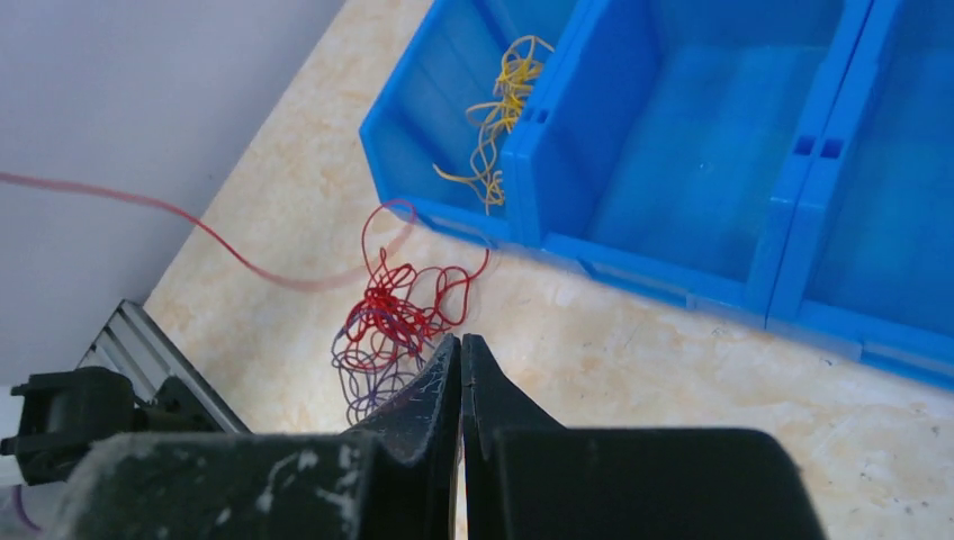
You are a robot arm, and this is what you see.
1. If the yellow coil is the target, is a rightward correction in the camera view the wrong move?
No.
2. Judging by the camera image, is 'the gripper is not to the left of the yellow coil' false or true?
False.
